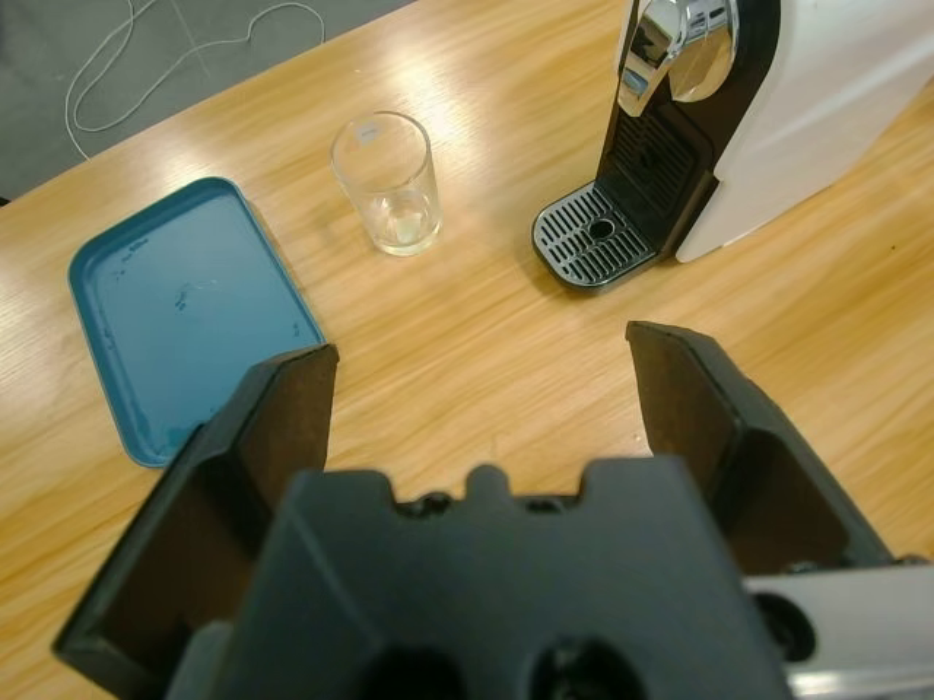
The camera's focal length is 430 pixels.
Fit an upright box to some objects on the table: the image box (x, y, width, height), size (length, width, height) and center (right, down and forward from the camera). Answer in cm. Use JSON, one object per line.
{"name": "clear glass cup", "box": [331, 111, 111, 144], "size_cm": [10.4, 7.4, 7.7], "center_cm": [-6.3, -13.9, 36.4]}

